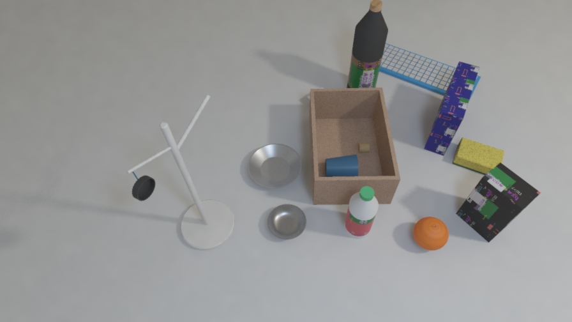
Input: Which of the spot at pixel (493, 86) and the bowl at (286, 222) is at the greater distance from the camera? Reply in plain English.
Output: The spot at pixel (493, 86) is more distant.
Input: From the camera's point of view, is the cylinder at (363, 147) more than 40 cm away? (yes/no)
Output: yes
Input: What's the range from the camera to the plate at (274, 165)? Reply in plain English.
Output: The depth is 107.1 cm.
